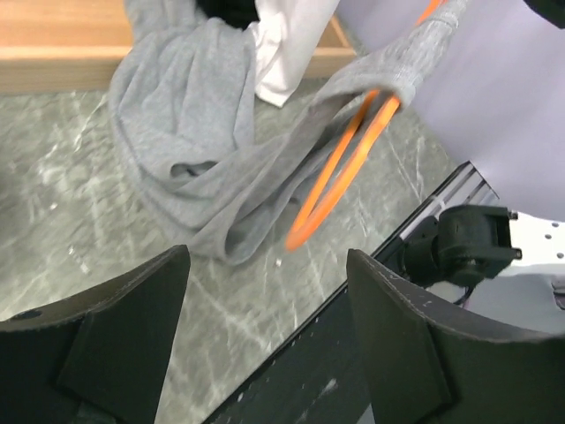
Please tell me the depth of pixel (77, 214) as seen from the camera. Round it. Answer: 14 in
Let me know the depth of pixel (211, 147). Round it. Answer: 17 in
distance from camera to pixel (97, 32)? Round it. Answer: 17 in
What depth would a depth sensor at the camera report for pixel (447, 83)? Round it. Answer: 25 in
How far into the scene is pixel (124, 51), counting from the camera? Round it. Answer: 15 in
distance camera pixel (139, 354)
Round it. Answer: 4 in
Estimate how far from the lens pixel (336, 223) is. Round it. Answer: 19 in
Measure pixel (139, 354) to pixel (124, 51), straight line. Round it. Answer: 15 in
